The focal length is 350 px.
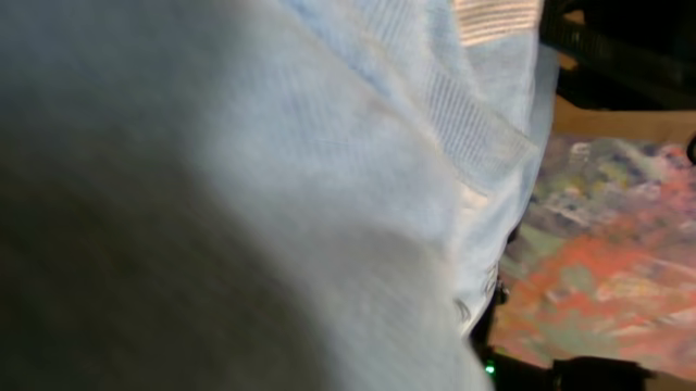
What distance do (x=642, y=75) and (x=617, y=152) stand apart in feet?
2.39

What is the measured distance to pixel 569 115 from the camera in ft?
2.38

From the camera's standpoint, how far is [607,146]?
715 millimetres

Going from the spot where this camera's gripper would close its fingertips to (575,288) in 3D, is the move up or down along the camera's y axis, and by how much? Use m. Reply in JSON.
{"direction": "down", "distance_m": 0.216}

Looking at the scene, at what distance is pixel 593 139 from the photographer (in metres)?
0.72

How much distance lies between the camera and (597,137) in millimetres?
717

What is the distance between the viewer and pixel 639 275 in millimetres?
833

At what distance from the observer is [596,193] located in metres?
0.78

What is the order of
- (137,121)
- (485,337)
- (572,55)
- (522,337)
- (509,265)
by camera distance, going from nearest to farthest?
(137,121) < (572,55) < (485,337) < (509,265) < (522,337)

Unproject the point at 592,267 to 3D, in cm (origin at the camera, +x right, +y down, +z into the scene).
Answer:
(61.6, 18.1, 88.9)

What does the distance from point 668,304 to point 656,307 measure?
0.03m

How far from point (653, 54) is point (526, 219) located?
0.87 meters

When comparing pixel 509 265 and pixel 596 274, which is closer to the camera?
pixel 596 274

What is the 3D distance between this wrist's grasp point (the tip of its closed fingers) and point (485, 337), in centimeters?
35.7

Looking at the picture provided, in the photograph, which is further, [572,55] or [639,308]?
[639,308]

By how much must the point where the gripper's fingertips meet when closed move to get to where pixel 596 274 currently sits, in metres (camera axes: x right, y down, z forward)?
(0.632, 0.165, 0.798)

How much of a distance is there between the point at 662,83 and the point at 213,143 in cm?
15.8

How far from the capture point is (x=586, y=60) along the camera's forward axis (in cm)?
13.5

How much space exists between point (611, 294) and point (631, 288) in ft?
0.17

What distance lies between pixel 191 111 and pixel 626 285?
1105mm

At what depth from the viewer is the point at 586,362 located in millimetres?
328

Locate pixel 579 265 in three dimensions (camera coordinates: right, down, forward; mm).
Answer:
(594, 179, 906)

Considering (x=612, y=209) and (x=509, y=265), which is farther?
(x=509, y=265)

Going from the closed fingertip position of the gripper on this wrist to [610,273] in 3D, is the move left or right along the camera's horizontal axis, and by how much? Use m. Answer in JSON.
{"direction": "right", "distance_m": 0.650}

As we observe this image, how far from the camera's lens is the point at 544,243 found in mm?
926

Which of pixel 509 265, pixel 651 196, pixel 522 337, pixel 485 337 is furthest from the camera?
pixel 522 337

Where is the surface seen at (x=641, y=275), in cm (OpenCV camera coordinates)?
(69.6, 18.8, 83.3)
